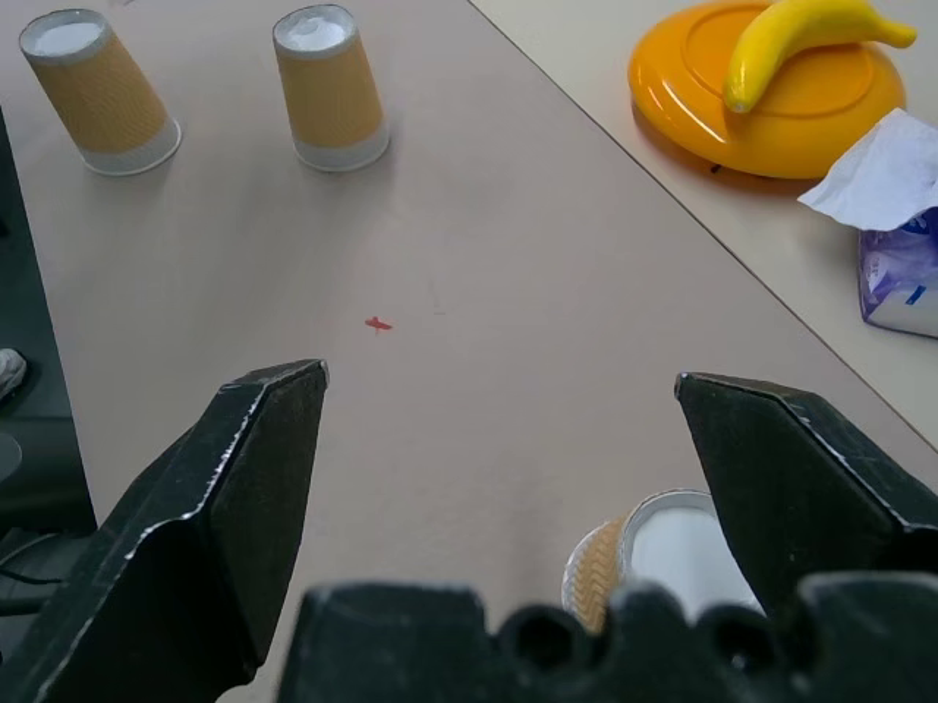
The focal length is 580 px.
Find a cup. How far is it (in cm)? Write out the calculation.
Pixel: (122, 131)
Edges: (59, 116), (136, 65)
Apparent span = √((136 - 59)² + (116 - 65)²) = 92 px
True span ≈ 6.0 cm
Depth = focal length × true span / apparent span = 580 × 6.0 / 92 = 37.8 cm
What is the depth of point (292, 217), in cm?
39.1
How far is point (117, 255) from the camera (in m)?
0.372
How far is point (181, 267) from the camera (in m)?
0.367
